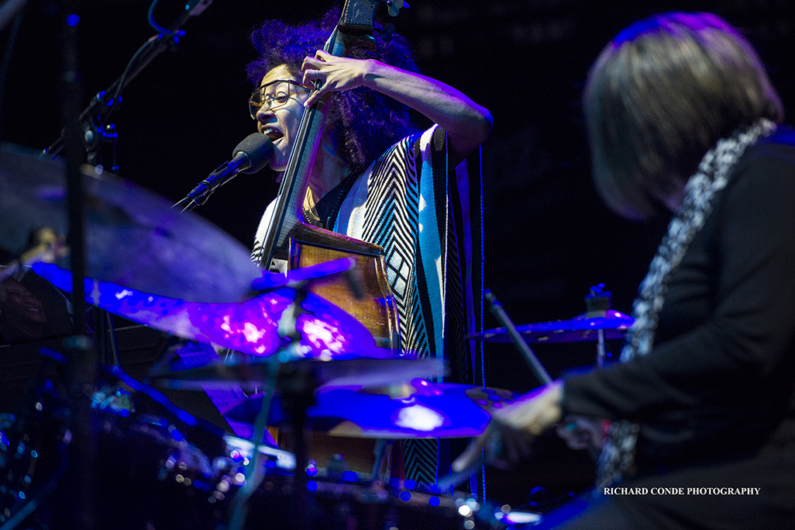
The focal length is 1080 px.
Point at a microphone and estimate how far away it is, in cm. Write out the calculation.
Pixel: (239, 163)
Edge pixels: (177, 203), (270, 140)
Size in the image = √((270 - 177)² + (203 - 140)²) = 112 px
Physical size ≈ 24.7 cm
Distance = focal length × physical size / size in the image = 1080 × 24.7 / 112 = 238.2 cm
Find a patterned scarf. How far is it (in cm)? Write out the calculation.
Pixel: (663, 275)
Edge pixels: (597, 481), (762, 119)
Size in the image = √((762 - 597)² + (481 - 119)²) = 398 px
Physical size ≈ 55.8 cm
Distance = focal length × physical size / size in the image = 1080 × 55.8 / 398 = 151.4 cm
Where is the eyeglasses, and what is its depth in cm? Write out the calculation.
Pixel: (273, 97)
Edge pixels: (249, 106), (302, 84)
Size in the image = √((302 - 249)² + (106 - 84)²) = 57 px
Physical size ≈ 13.5 cm
Distance = focal length × physical size / size in the image = 1080 × 13.5 / 57 = 255.8 cm
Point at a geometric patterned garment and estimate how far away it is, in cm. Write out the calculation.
Pixel: (426, 259)
Edge pixels: (414, 135), (449, 469)
Size in the image = √((449 - 414)² + (469 - 135)²) = 336 px
Physical size ≈ 71.7 cm
Distance = focal length × physical size / size in the image = 1080 × 71.7 / 336 = 230.5 cm
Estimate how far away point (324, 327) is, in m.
1.767
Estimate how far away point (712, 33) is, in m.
1.525
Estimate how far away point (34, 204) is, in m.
1.545
